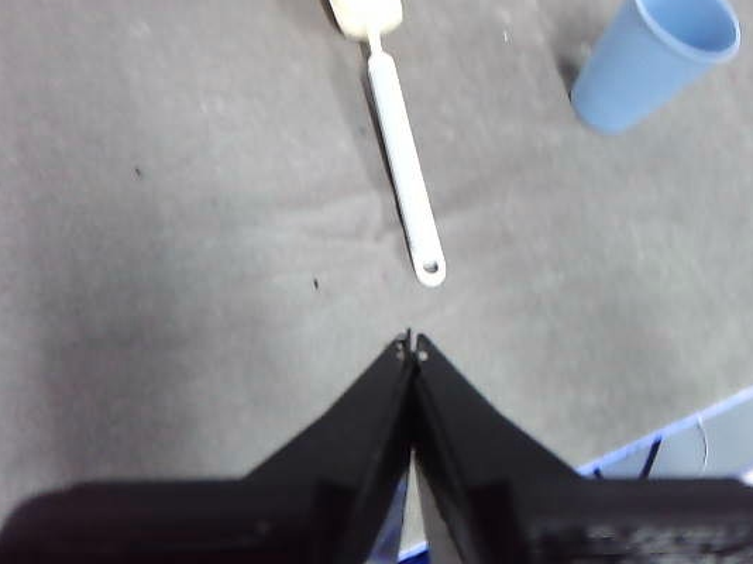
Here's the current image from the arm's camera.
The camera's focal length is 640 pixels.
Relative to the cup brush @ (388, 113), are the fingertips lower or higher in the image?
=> Lower.
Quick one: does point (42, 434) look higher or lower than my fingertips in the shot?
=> Lower.
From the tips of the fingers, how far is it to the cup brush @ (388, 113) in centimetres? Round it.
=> 32 cm.
